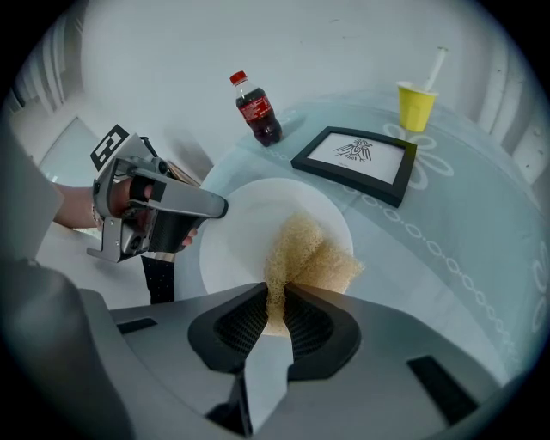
Query: What's the camera's distance to the tan sponge at 310,253?
Result: 115 mm
Query: What's the camera's distance to the bottle at 257,110?
Result: 199 mm
Query: What's the camera's distance to the plate at 244,228?
Result: 146 mm
Query: What's the camera's distance to the spot at 280,122?
Result: 329 mm
Query: What's the camera's distance to the spot at 279,326?
Result: 101 mm
Query: What's the camera's distance to the spot at 327,247?
Result: 116 mm
Query: What's the distance from my viewpoint to the spot at 330,181?
Result: 159 mm
